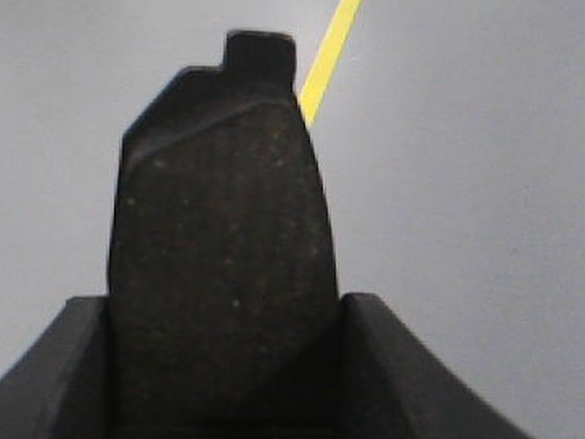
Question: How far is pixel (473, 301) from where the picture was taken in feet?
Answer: 4.7 ft.

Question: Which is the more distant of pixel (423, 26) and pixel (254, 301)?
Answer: Pixel (423, 26).

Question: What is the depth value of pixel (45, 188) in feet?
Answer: 5.5 ft.

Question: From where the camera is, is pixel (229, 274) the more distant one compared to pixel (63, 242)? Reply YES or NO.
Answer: NO.

